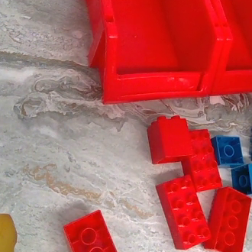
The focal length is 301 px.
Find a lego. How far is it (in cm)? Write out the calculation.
Location: (182, 213)
Edge pixels: (173, 179), (194, 245)
Span in pixels = √((194 − 173)² + (245 − 179)²) = 69 px
Actual span ≈ 6.2 cm
Distance = focal length × actual span / span in pixels = 301 × 6.2 / 69 = 27.0 cm
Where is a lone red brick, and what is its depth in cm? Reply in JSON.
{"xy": [93, 247], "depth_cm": 23.7}
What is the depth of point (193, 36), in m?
0.332
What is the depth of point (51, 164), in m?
0.269
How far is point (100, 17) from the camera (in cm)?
26.6
